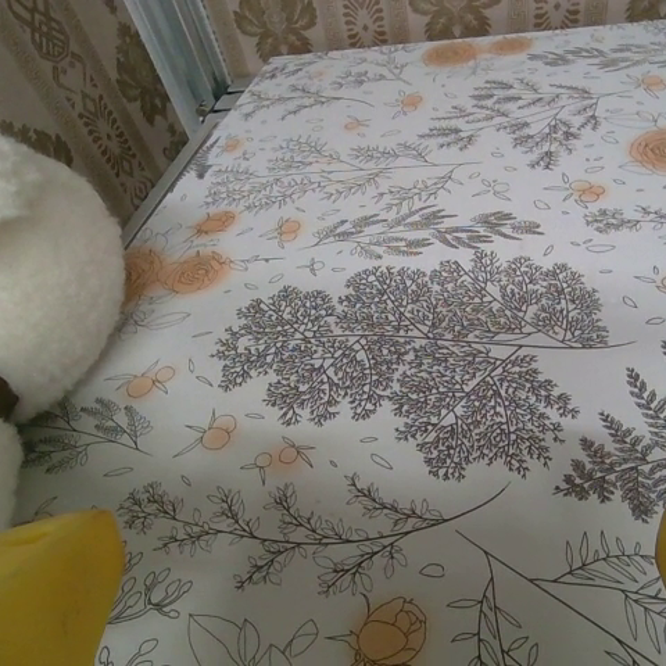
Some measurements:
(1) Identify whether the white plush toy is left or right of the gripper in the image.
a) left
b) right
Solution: a)
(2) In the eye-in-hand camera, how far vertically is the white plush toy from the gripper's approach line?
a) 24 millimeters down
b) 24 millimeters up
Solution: b)
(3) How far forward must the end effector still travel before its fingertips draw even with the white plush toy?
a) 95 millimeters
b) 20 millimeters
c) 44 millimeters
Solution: a)
